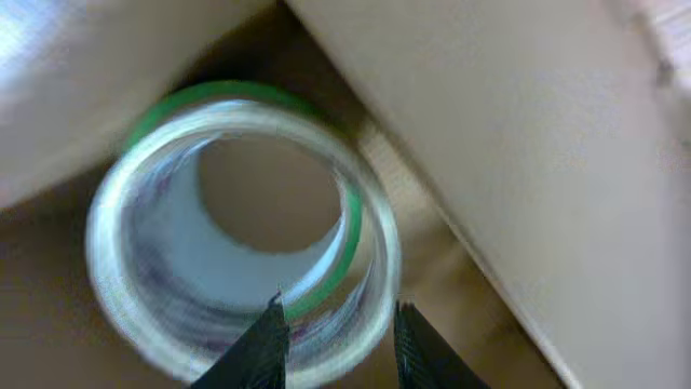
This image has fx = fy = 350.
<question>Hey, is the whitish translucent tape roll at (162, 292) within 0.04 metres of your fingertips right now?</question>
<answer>Nope</answer>
